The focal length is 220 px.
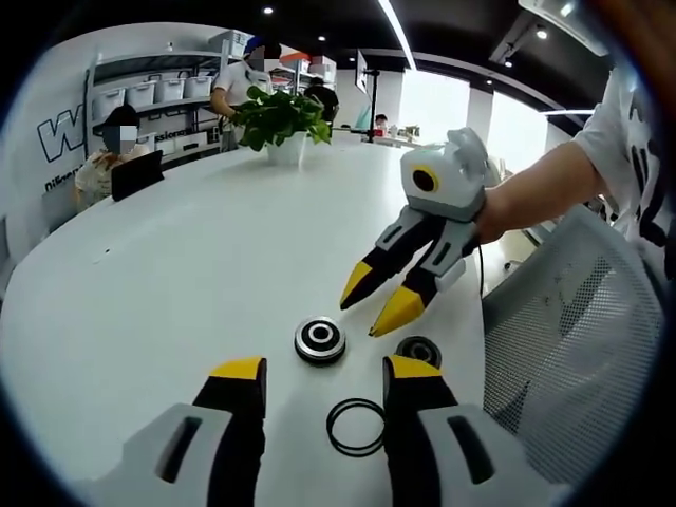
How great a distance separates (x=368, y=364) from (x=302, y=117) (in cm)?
72.1

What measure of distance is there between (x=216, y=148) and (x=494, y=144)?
5452 millimetres

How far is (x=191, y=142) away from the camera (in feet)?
6.09

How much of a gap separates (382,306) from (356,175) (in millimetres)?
538

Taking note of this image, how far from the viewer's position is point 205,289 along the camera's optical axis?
22.9cm

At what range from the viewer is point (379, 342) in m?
0.20

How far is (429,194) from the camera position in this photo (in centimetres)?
18.7

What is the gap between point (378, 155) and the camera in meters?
1.10

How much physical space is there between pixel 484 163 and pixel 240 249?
31.4 centimetres

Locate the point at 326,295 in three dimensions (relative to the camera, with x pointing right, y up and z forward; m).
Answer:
(-0.009, -0.042, 0.242)

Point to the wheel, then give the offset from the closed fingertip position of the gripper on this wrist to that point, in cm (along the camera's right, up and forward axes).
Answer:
(319, 340), offset (-1.6, -0.8, 5.4)

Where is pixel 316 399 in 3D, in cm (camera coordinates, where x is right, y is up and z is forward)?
(-1.4, -10.9, 14.6)

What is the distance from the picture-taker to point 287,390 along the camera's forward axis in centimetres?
15.0

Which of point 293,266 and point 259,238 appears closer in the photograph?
point 293,266

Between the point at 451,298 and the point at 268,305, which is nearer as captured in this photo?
the point at 268,305

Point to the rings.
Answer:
(356, 426)

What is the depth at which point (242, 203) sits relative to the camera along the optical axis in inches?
17.41

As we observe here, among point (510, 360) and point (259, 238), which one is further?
point (259, 238)

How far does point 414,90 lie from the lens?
3.92m
